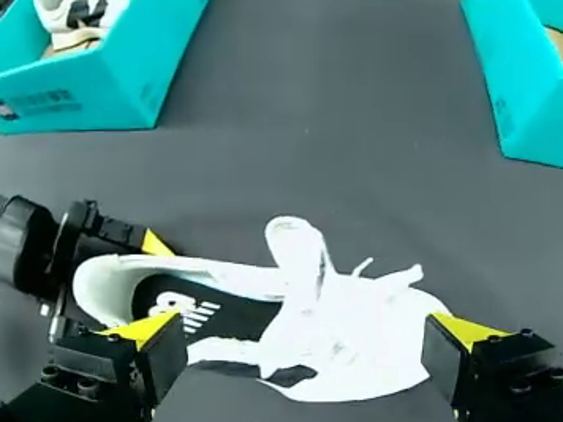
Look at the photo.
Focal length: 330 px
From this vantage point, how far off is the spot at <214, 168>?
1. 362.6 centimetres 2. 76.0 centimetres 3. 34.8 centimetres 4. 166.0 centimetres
3
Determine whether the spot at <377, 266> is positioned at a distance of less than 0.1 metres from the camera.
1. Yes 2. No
2
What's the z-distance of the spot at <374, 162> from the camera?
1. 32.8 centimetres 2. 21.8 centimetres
1
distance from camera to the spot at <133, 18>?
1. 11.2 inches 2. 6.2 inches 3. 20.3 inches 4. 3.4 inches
1
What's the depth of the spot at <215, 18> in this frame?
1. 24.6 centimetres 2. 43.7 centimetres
2
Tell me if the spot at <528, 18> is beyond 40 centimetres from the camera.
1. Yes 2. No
2
